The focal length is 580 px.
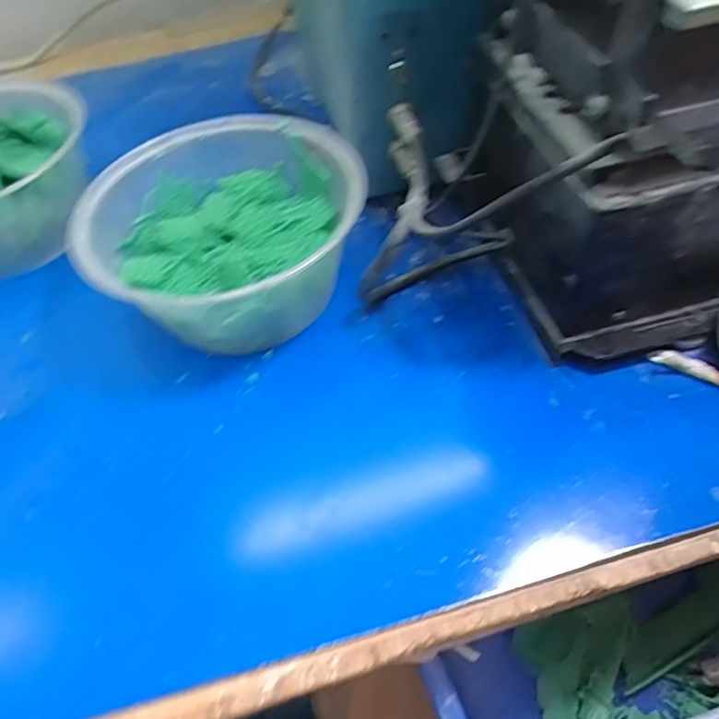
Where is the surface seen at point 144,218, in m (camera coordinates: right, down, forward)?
(-0.140, -0.091, 0.376)

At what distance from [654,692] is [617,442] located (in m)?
0.18

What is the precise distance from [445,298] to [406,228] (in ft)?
0.24

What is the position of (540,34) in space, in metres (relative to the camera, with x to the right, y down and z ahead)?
(0.087, -0.156, 0.278)

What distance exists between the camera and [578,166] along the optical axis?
247mm

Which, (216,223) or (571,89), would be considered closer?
(571,89)

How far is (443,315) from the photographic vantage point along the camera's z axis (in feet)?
1.20

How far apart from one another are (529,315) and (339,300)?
0.12 m

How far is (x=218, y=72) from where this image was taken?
57.3cm

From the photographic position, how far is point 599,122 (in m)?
0.25

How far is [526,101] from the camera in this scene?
0.946ft

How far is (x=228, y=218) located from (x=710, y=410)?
11.92 inches

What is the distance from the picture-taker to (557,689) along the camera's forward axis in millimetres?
353

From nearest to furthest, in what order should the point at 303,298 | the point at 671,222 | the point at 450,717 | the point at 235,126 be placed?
the point at 671,222
the point at 450,717
the point at 303,298
the point at 235,126

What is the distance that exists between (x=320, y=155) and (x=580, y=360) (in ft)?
0.67

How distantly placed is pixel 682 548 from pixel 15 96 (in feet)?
1.69

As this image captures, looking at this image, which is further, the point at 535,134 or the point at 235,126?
the point at 235,126

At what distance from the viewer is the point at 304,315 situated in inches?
14.20

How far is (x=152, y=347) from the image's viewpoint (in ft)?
1.19

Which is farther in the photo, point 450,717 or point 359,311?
point 359,311

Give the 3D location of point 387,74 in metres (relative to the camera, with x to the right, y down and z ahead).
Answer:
(0.017, -0.171, 0.348)

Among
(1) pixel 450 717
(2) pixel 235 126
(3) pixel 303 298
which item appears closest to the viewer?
(1) pixel 450 717

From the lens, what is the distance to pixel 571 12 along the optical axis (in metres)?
0.25
